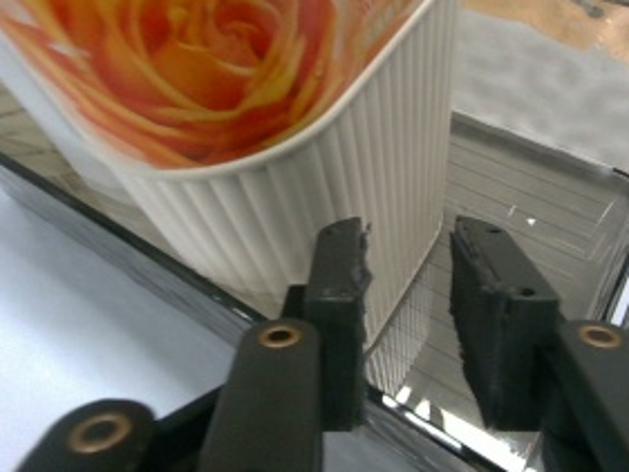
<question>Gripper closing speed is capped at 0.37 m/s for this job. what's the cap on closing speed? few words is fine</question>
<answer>0.37 m/s</answer>
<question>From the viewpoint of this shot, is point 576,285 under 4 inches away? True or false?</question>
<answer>False</answer>
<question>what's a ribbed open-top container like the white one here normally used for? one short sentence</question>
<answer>It's normally used for holding or storing things.</answer>
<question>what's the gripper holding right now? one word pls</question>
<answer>Nothing</answer>
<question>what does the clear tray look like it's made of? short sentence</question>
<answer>It looks like it's made of clear plastic.</answer>
